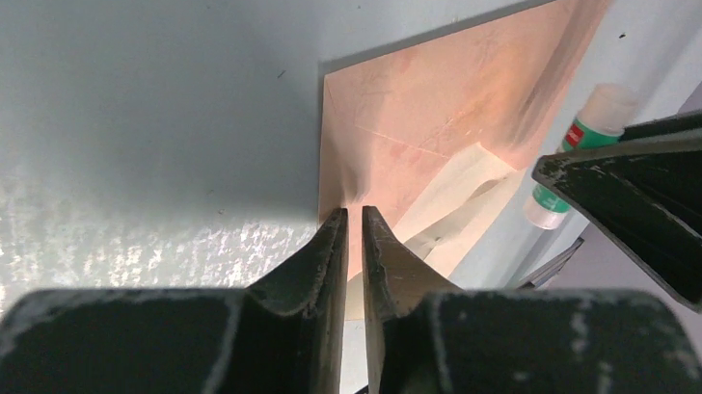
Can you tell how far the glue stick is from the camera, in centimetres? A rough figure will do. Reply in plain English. Roughly 17cm.
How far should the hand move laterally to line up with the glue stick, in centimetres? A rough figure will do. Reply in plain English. That's 11cm right.
